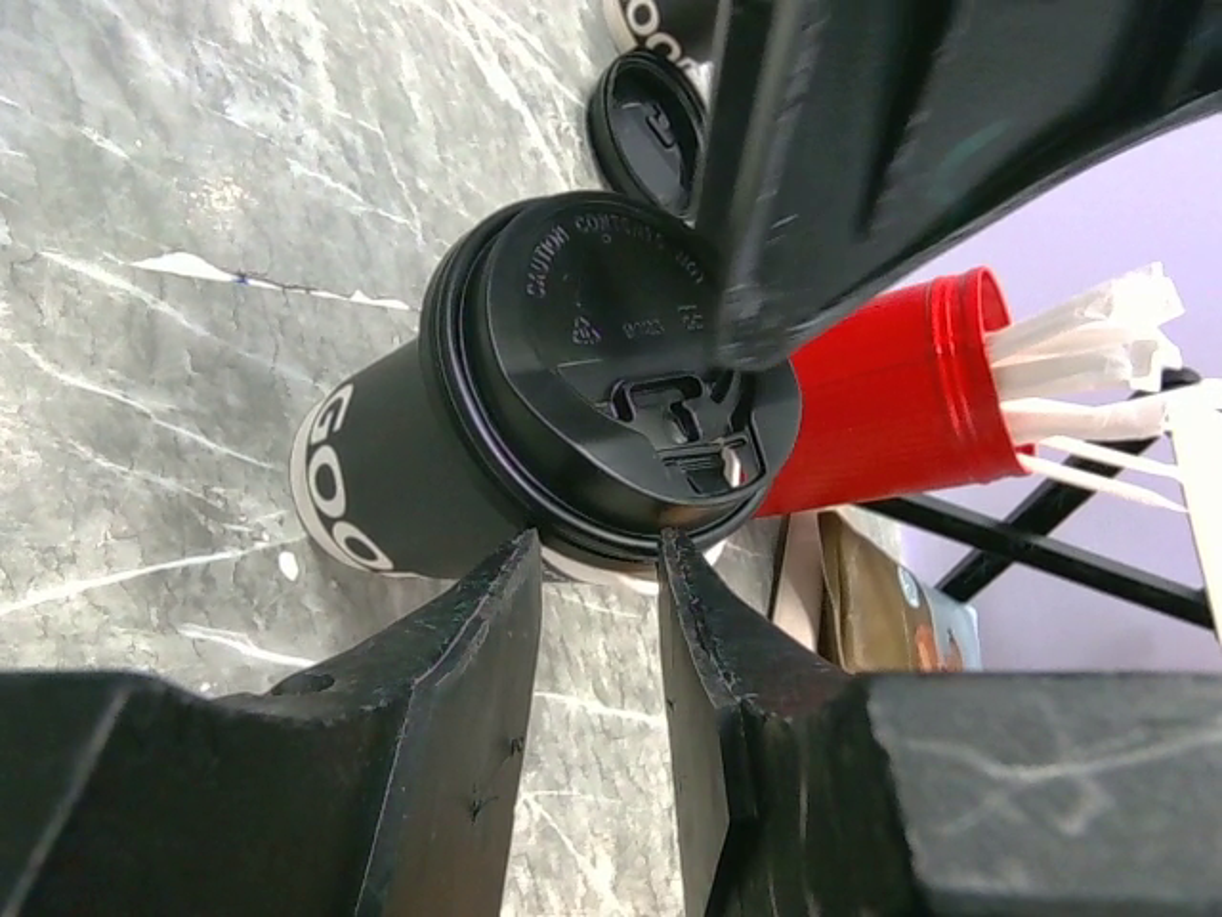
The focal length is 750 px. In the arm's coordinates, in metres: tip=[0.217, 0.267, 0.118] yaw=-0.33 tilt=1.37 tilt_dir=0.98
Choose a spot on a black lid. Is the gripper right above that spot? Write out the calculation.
Black lid: at (646, 119)
Going straight down, the gripper lands at: (597, 547)
Error right in the image ≈ 0.141 m
Error up in the image ≈ 0.278 m
Image right, in the arm's axes = (cos(yaw), sin(yaw)) = (cos(-0.33), sin(-0.33)) = (0.946, -0.324)
Image up, in the arm's axes = (-sin(yaw), cos(yaw)) = (0.324, 0.946)
Move = error right × image right + error up × image up = 0.141 × (0.946, -0.324) + 0.278 × (0.324, 0.946) = (0.223, 0.217) m
Target = tip + move = (0.217, 0.267) + (0.223, 0.217) = (0.440, 0.484) m
Length of the move = √(0.223² + 0.217²) = 0.311 m
Lined up (within 0.02 m)? 0.311 ≥ 0.02, so no
